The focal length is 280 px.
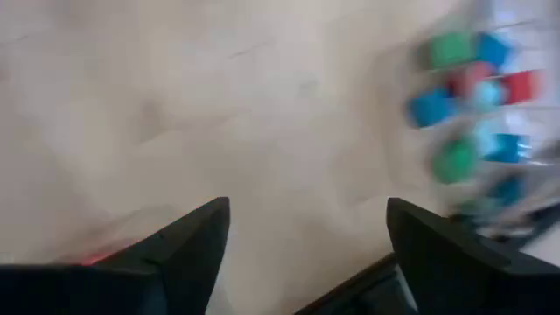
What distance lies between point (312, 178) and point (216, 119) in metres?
0.101

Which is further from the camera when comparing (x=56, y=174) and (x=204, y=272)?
(x=56, y=174)

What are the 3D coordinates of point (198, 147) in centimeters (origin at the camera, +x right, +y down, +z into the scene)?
(-7.0, -1.0, 23.6)

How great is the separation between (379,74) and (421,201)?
0.455 feet

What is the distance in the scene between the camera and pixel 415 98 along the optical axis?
28.3 centimetres

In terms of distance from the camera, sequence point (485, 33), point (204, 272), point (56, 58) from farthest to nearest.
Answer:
point (485, 33) → point (56, 58) → point (204, 272)

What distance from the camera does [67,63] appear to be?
207mm

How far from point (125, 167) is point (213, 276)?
6.67 inches

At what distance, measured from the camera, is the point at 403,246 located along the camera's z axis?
9.5 cm

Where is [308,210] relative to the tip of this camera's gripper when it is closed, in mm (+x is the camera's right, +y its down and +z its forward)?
(14, 29, 158)

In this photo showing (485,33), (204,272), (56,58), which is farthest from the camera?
(485,33)

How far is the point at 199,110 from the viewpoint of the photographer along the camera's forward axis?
9.19 inches

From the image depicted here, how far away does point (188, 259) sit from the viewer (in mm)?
72

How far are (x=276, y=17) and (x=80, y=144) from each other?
186mm

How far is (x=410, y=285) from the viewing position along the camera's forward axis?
9.3cm

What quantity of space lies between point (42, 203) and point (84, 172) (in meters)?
0.037

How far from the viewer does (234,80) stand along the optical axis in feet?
0.781

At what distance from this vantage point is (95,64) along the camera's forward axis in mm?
211

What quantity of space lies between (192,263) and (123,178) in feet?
0.594

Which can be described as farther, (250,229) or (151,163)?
(250,229)

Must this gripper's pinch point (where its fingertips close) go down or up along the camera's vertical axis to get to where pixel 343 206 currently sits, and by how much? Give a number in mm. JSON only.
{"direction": "down", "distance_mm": 27}

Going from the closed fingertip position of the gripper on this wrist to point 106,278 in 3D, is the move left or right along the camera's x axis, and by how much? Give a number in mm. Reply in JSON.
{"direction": "left", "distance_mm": 38}

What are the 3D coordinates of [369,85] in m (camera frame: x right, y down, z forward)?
(0.082, -0.070, 0.269)

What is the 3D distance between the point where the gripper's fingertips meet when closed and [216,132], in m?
0.151

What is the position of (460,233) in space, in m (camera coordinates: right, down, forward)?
(0.047, 0.020, 0.075)

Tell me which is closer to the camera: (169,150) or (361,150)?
(169,150)

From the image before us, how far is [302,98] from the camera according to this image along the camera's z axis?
0.254m
